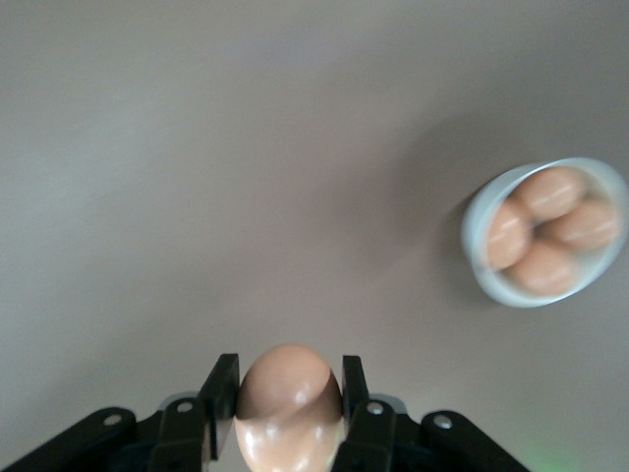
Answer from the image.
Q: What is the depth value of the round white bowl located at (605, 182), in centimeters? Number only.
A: 29
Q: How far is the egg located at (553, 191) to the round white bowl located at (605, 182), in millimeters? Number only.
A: 51
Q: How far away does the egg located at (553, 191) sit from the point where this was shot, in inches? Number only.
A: 11
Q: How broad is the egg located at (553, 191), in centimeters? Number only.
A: 4
